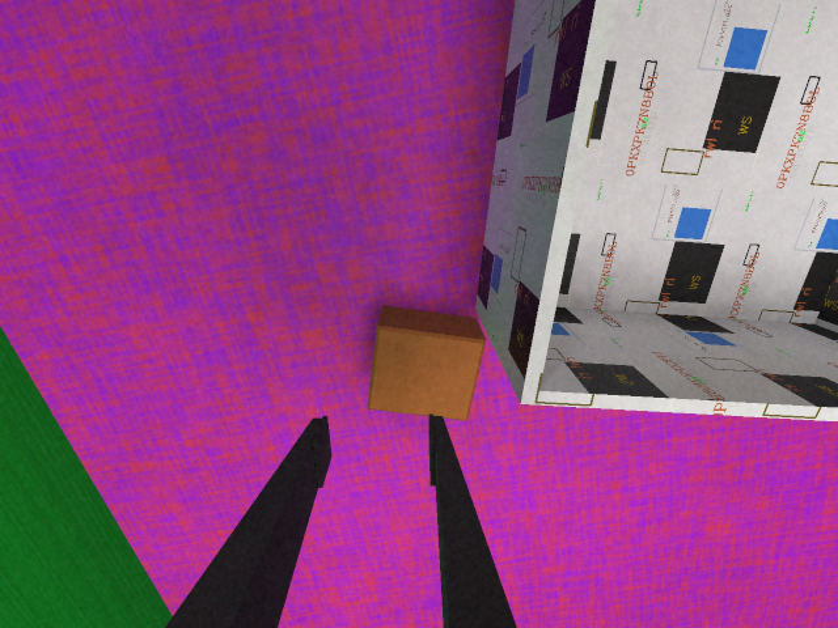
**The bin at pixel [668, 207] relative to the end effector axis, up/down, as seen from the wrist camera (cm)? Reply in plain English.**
The TCP, moving up or down in the tool frame to center on the bin, needs to go 7.3 cm up.

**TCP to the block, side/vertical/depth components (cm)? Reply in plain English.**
Seen from the gripper's frame, the fingertips reach the block by moving 1.7 cm to the right, 0.7 cm up and 4.2 cm forward.

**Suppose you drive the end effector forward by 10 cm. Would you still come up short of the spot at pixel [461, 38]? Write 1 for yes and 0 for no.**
0

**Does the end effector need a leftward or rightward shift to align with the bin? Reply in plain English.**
Compared with the jaws, the bin is off to the right.

